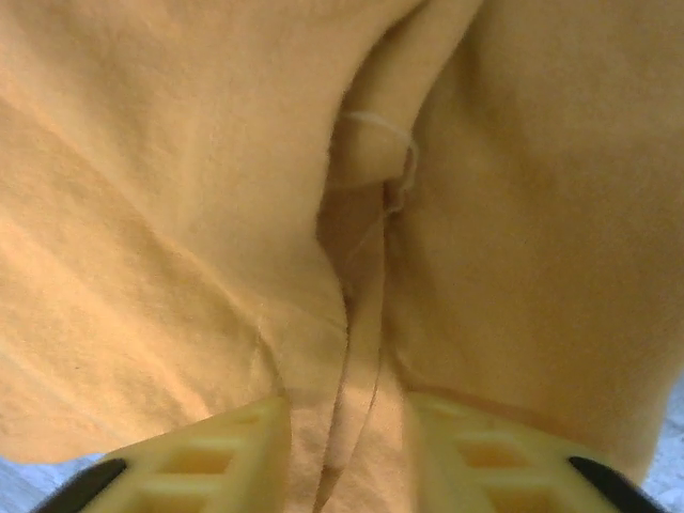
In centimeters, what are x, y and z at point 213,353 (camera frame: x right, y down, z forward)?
(-3.1, 2.3, 9.8)

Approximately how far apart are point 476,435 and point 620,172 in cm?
5.0

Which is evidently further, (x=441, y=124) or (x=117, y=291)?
(x=117, y=291)

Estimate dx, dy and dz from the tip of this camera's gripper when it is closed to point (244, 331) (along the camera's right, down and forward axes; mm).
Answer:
(-24, -18, 3)

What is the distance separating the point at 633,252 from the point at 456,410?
42mm

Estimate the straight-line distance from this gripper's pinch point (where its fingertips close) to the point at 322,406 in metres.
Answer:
0.007

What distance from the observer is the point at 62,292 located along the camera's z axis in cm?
10.1

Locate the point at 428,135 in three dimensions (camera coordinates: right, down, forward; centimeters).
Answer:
(1.5, -2.1, 7.3)

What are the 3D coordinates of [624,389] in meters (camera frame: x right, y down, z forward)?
(0.055, 0.026, 0.081)

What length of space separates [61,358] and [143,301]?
0.030 m

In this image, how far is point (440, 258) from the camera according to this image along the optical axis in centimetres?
8.1

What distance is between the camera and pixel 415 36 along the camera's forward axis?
0.202 ft

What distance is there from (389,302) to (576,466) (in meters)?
0.042

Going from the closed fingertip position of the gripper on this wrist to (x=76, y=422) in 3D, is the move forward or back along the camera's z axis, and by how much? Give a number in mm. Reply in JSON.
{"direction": "forward", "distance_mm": 63}

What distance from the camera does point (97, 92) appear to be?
0.233ft

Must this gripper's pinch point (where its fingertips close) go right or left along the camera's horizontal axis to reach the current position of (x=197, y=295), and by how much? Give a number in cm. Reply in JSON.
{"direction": "left", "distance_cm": 3.5}

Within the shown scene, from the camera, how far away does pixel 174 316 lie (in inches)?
3.77

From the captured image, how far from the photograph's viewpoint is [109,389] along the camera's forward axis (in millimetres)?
104

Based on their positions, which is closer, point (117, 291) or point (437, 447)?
point (437, 447)

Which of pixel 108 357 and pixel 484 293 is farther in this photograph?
pixel 108 357

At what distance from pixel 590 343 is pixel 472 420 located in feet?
0.089

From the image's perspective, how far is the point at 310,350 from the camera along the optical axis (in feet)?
0.297

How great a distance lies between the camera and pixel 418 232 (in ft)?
0.264

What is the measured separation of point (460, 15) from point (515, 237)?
0.038 metres

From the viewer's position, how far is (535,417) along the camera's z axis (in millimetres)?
87
